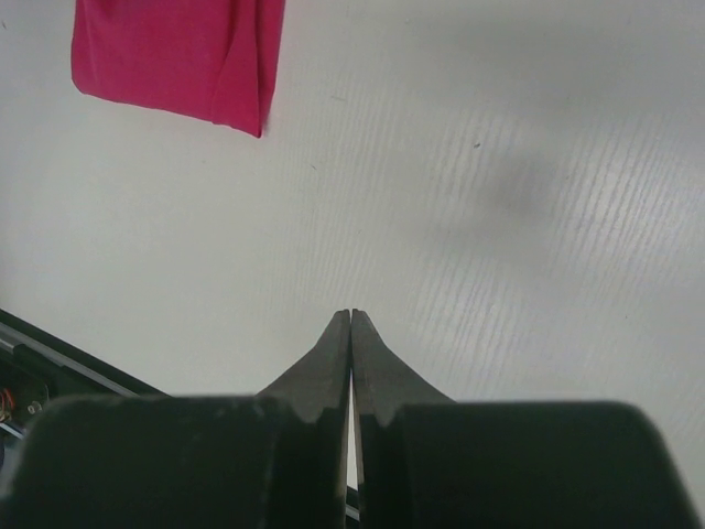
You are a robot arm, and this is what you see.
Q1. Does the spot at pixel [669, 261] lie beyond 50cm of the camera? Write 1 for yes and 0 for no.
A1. 0

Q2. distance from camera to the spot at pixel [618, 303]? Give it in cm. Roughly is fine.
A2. It's about 24cm away.

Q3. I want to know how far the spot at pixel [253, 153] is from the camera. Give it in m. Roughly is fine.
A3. That's 0.29m.

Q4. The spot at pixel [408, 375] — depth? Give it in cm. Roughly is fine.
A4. 9cm, roughly.

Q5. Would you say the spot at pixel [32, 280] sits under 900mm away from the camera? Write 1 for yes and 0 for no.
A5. 1

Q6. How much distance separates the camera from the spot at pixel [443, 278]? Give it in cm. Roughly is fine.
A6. Somewhere near 27cm.

